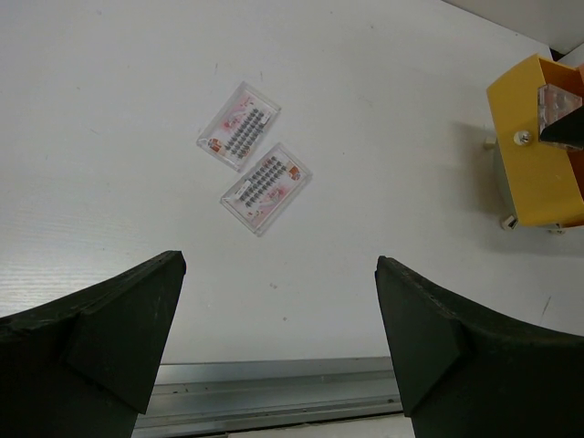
Does pixel x=1, y=315 appear closer to the camera than pixel x=343, y=73 in this picture? (yes/no)
Answer:
Yes
How far does pixel x=496, y=23 lie from the point of view of this shot? (in metres)
Answer:
0.801 m
Report the depth value at pixel x=524, y=263. (in metres)
Answer:
0.598 m
For pixel x=417, y=170 and pixel x=359, y=240, whose distance to the camera is larger?
Answer:
Pixel x=417, y=170
